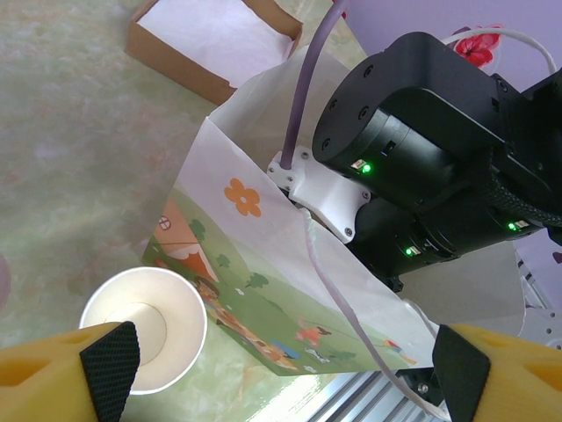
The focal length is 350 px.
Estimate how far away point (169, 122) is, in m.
0.463
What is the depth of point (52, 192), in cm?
36.8
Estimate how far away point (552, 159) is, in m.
0.148
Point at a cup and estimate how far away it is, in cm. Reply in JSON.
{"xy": [154, 298], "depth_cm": 32.8}
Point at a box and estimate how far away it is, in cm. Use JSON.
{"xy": [145, 47], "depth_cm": 45.4}
